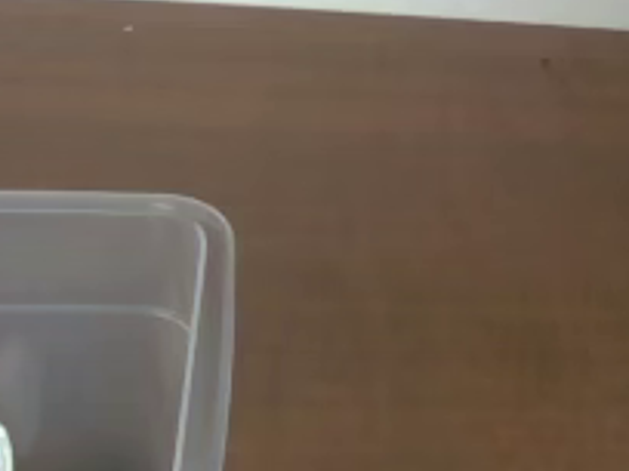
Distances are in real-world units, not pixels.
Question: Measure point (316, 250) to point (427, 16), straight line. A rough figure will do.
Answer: Roughly 0.26 m in a straight line.

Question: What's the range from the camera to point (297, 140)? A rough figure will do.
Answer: It's 0.49 m away.

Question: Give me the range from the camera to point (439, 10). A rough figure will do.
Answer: Estimated at 0.61 m.

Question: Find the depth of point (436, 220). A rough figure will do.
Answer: It's about 0.44 m away.

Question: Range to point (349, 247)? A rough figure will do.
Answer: Close to 0.42 m.

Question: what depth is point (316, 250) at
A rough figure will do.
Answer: It's roughly 0.42 m from the lens.

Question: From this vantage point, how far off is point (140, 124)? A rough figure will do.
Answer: 0.49 m from the camera.

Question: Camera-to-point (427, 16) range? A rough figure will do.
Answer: Point (427, 16) sits about 0.62 m away.

